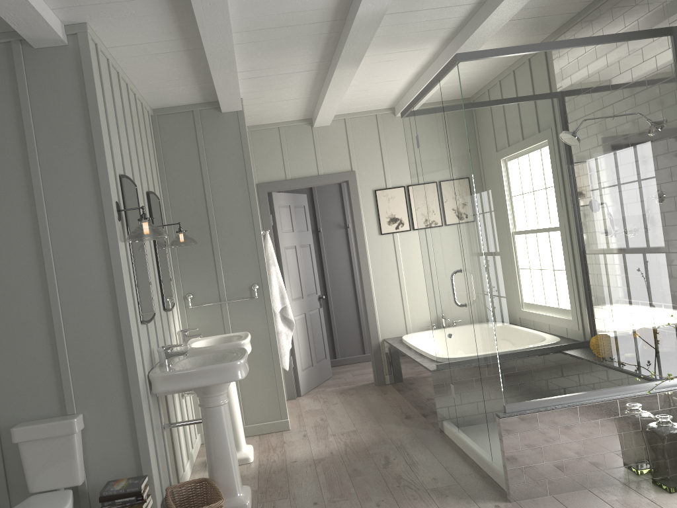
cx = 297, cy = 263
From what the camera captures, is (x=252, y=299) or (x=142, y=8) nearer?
(x=142, y=8)

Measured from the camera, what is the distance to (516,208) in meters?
3.08

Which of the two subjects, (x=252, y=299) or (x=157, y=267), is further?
(x=252, y=299)

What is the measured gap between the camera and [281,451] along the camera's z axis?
4.37 metres

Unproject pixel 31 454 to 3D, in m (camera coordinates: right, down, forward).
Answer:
(-1.33, 0.96, 2.92)

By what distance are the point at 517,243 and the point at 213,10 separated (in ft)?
6.41

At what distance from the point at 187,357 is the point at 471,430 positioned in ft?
6.10

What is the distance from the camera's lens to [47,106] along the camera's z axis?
3.03m

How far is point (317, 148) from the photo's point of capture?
590cm

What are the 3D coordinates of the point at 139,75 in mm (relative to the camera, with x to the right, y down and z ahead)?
(-1062, -1262, 3921)

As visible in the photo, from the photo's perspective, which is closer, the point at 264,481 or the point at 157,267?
the point at 264,481

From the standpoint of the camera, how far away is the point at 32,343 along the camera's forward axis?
3.03 m

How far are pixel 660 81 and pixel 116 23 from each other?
9.54 ft

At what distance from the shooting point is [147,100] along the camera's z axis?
14.8 feet

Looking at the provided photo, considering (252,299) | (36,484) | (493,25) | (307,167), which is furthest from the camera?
(307,167)

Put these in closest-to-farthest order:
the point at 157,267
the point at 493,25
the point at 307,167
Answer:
the point at 493,25 < the point at 157,267 < the point at 307,167

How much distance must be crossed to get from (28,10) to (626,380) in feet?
11.4

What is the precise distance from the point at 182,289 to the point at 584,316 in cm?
301

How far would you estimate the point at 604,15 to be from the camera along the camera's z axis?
3.69 m

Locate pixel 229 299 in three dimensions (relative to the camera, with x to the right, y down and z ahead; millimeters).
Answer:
(-563, 300, 4845)

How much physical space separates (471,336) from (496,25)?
1.95 m

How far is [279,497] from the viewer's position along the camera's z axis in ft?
11.6

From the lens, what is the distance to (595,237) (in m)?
3.11
